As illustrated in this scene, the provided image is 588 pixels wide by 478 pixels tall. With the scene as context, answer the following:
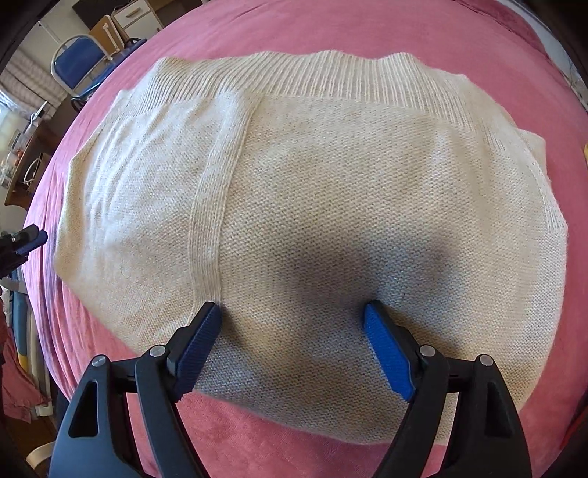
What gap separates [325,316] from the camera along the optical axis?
0.354 feet

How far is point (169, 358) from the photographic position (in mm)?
67

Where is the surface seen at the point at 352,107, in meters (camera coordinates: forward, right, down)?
(0.133, 0.043, -0.097)

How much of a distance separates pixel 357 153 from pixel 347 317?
0.293ft

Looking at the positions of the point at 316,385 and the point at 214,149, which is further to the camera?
the point at 214,149

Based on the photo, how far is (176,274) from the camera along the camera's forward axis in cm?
12.6

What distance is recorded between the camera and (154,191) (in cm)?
13.9

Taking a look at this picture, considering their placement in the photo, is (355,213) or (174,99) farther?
(174,99)

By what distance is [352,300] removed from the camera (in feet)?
0.352

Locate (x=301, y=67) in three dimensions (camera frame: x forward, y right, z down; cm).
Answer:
(15.2, 0.9, -15.6)

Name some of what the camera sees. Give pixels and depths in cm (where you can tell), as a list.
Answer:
- blue chair (79,61)
- cream knitted sweater (330,191): 11.4 cm
- pink bedspread (257,441)

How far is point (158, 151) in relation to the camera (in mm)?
150

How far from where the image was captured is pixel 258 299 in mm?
113

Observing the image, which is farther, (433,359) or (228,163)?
(228,163)

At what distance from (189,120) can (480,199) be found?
22.1 cm

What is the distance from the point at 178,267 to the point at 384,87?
0.644 ft

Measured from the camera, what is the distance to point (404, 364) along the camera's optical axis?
6.7 cm

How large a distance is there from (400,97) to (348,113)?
0.047 meters
